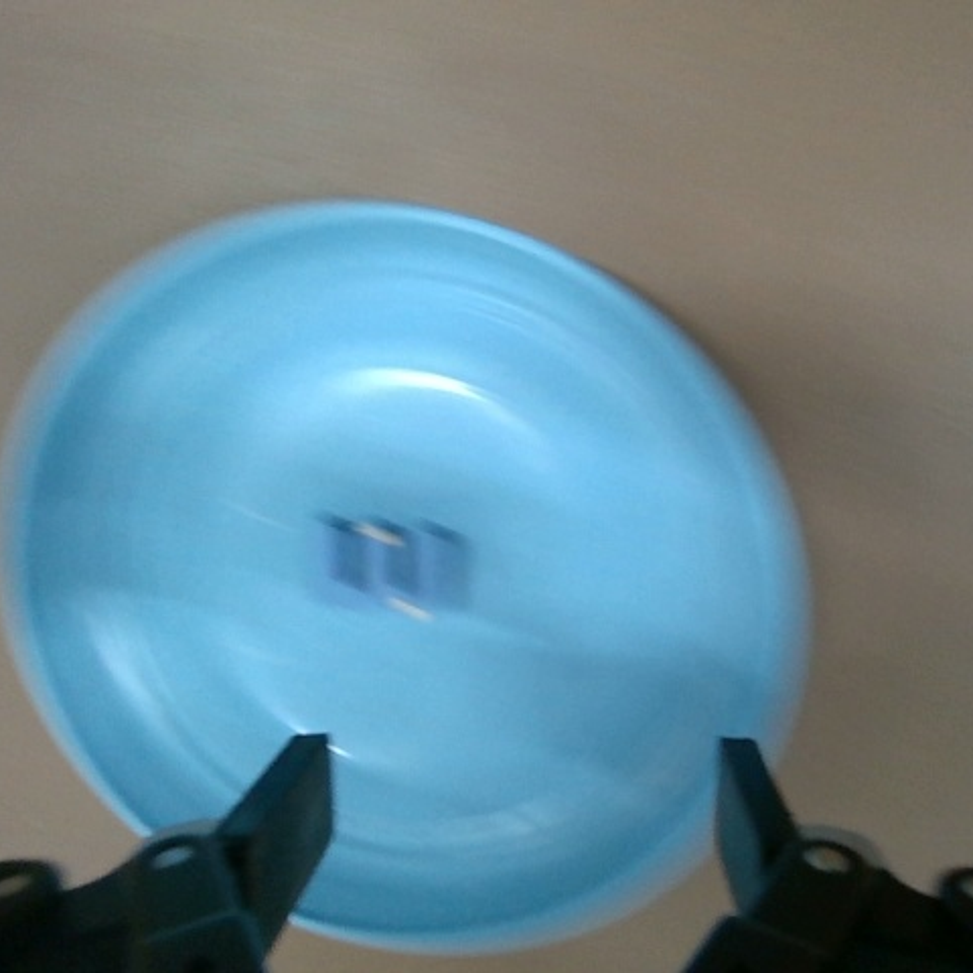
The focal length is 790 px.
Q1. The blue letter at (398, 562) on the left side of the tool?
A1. yep

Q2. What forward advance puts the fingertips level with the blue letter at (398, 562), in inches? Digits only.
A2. 2.0

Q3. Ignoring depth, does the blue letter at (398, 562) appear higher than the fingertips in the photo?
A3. yep

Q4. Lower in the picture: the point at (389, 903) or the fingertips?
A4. the point at (389, 903)

